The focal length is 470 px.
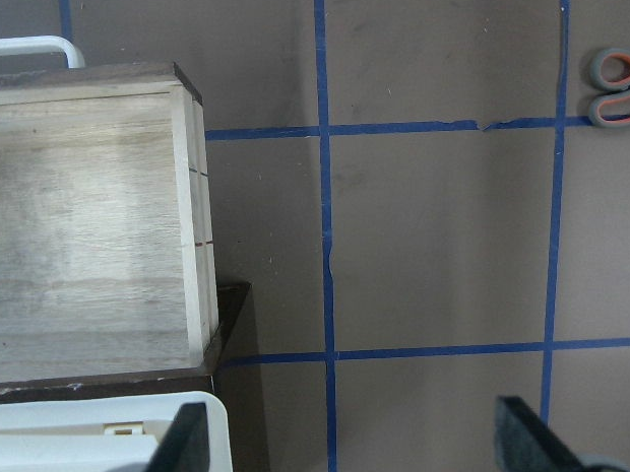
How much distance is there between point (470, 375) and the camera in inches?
20.39

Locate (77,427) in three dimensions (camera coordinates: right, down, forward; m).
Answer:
(-0.140, 0.113, 0.276)

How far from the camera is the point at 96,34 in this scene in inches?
17.79

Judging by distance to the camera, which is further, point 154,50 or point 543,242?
point 543,242

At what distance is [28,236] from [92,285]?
63 mm

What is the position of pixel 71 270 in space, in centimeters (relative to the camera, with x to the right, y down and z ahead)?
(-19.0, 2.7, 36.6)

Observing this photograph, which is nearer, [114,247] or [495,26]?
[114,247]

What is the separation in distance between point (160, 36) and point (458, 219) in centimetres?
34.8

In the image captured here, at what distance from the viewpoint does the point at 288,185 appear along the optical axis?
0.48 m

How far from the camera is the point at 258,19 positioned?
0.45 m

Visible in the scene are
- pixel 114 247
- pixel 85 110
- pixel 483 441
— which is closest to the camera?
pixel 85 110

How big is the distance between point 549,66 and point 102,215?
0.44m

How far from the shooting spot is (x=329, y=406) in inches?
20.48

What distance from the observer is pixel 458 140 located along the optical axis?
476mm

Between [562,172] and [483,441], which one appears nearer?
[562,172]

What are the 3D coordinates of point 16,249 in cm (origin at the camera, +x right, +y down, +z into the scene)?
(-23.2, 1.0, 36.5)

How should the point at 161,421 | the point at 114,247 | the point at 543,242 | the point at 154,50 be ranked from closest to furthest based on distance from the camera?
the point at 161,421 → the point at 114,247 → the point at 154,50 → the point at 543,242

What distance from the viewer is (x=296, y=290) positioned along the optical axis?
0.50 meters

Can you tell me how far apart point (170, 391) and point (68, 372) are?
136 millimetres

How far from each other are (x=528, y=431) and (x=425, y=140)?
38.6cm

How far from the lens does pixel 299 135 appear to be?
472mm

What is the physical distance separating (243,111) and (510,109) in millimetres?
266

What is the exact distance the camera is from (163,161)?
0.36 meters
